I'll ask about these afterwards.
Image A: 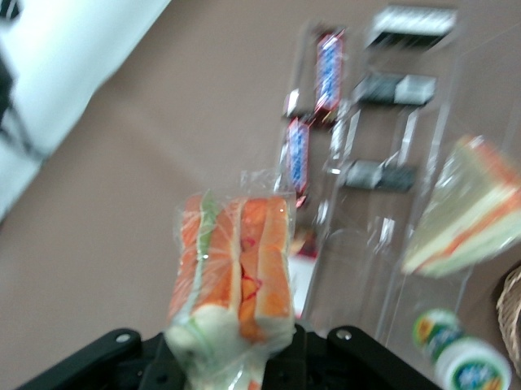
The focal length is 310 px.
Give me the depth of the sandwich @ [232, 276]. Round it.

It's about 4 inches away.

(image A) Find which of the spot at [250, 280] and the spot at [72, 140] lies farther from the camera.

Farther: the spot at [72, 140]

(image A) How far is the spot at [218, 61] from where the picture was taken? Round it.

19 inches.

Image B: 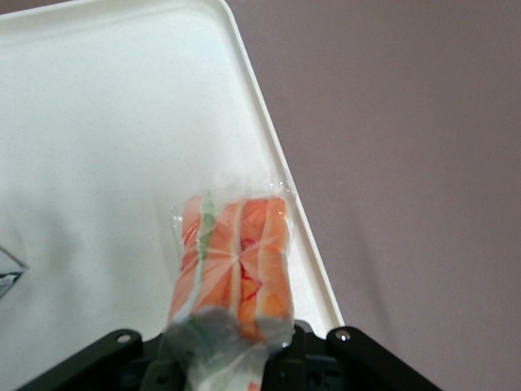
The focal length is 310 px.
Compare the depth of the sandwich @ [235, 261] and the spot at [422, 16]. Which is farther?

The more distant is the spot at [422, 16].

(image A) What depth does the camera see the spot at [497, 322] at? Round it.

The spot at [497, 322] sits about 19 inches away.

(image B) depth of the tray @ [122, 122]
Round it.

Roughly 8 inches from the viewpoint.

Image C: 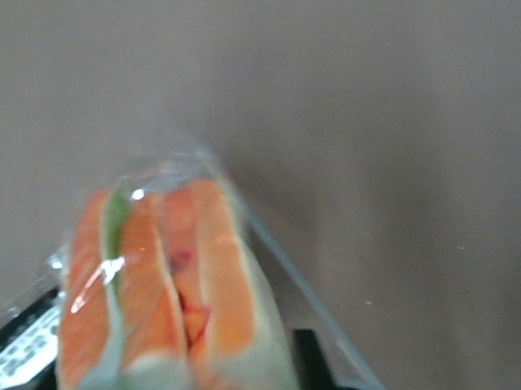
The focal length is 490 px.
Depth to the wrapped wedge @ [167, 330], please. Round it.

4 inches, roughly.

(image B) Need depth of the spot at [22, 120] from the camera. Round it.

Looks like 8 inches.

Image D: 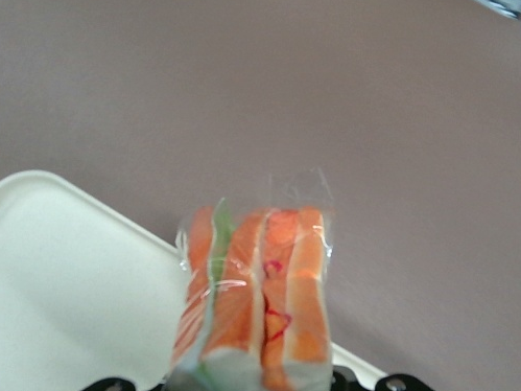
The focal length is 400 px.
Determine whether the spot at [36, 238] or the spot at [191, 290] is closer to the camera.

Pretty sure it's the spot at [191, 290].

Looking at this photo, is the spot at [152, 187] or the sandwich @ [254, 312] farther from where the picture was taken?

Looks like the spot at [152, 187].

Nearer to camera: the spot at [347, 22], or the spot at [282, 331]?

Closer: the spot at [282, 331]

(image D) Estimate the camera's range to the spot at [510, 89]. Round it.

13 inches from the camera.

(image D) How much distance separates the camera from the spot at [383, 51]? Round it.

14 inches, roughly.

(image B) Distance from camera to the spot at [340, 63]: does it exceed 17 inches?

No

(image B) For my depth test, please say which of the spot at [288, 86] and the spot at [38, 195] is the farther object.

The spot at [288, 86] is the more distant one.

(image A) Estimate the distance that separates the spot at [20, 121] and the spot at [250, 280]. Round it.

Around 22 inches.

